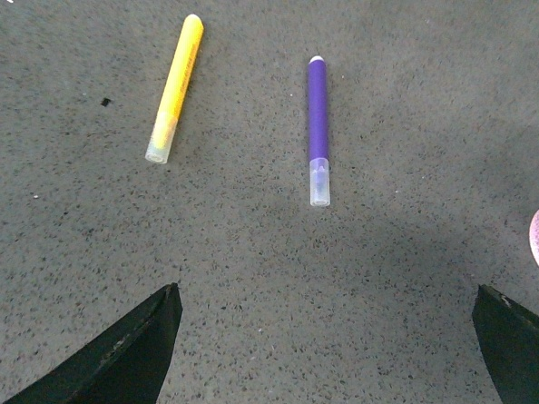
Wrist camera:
In this image, the yellow marker sits on the gripper's left.
In tool coordinates, the vertical delta from the gripper's pointing axis to the purple pen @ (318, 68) is 0.030 m up.
In the gripper's frame, the yellow marker sits relative to its pointing line, up or down, at 0.049 m up.
The approach-axis offset between the TCP and the yellow marker is 0.249 m.
